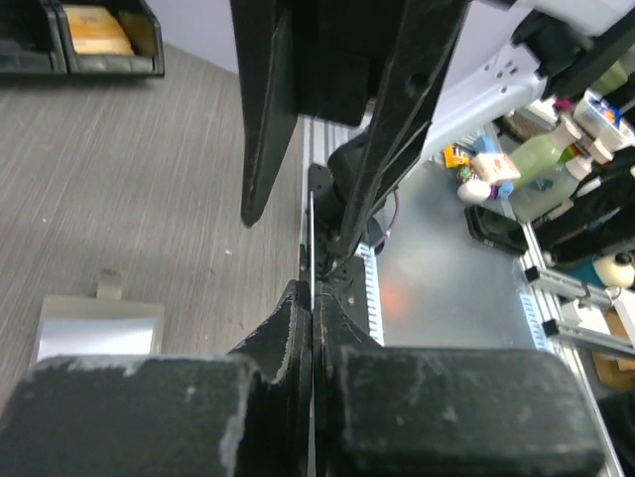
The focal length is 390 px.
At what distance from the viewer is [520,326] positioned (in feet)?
2.257

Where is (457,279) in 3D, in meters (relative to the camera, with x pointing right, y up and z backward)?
(0.241, -0.067, -0.672)

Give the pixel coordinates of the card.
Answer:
[312, 238]

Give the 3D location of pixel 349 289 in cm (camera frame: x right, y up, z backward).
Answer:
(4.3, -6.8, -54.1)

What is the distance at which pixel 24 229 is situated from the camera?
381 millimetres

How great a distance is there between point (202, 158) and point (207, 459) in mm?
546

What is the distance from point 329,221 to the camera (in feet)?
1.809

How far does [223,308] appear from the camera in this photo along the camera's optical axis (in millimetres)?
441

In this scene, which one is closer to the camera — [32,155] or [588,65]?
[588,65]

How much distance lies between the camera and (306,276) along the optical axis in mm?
517

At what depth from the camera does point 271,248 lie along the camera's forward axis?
51.6 centimetres

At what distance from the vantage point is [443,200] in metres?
0.779

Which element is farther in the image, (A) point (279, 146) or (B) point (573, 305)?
(B) point (573, 305)

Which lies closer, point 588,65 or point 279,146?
point 279,146

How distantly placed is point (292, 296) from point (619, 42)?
437mm

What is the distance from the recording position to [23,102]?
44.8cm

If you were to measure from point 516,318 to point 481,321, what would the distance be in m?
0.098

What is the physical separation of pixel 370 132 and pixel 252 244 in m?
0.363
